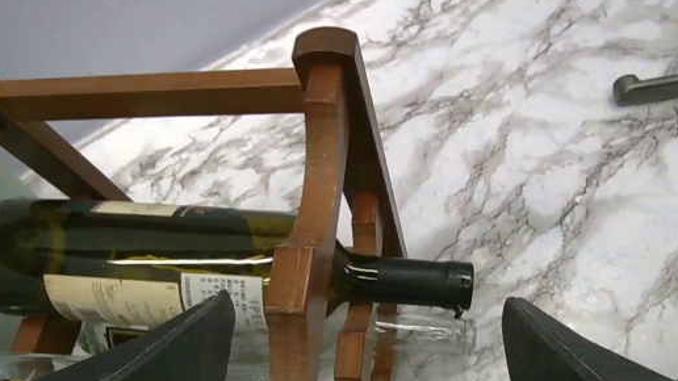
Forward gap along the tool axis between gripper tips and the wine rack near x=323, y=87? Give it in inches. 4.6
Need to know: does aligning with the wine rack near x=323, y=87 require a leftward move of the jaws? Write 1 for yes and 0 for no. 1
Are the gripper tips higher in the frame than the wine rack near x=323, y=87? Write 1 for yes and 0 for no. 0
